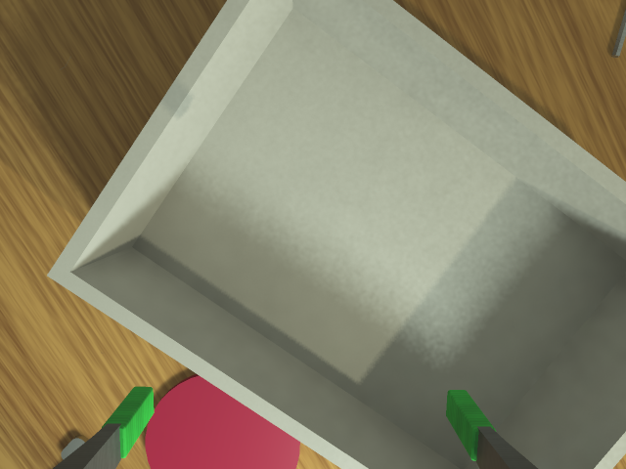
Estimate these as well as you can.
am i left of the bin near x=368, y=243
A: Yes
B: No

A

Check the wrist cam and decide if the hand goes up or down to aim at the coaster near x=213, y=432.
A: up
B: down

B

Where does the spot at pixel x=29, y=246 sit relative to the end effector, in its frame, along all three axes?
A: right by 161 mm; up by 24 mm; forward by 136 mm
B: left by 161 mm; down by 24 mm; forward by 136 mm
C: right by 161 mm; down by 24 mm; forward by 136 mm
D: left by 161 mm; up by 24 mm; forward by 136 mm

D

